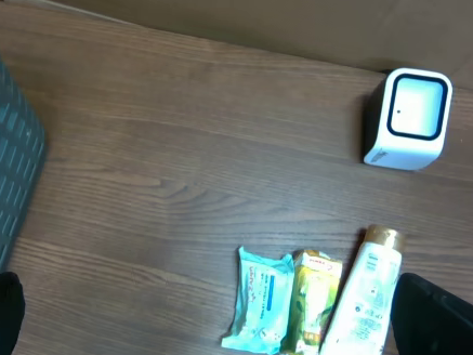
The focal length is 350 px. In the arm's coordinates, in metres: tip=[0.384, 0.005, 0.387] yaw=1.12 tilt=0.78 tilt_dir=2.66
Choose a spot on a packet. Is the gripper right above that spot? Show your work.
Packet: pixel (266, 275)
Going straight down, the gripper lands at: (187, 288)
Gap right in the picture ≈ 0.100 m
Gap up in the picture ≈ 0.016 m
Picture right, in the arm's axes = (cos(yaw), sin(yaw)) = (cos(1.12), sin(1.12)) = (0.436, 0.900)
Picture up, in the arm's axes = (-sin(yaw), cos(yaw)) = (-0.900, 0.436)
Move = gap right · picture right + gap up · picture up = 0.100 · (0.436, 0.900) + 0.016 · (-0.900, 0.436) = (0.029, 0.097) m
Goal = tip + move = (0.384, 0.005) + (0.029, 0.097) = (0.413, 0.102) m
Distance to move = √(0.029² + 0.097²) = 0.101 m
Lined up (within 0.02 m)? 0.101 ≥ 0.02, so no
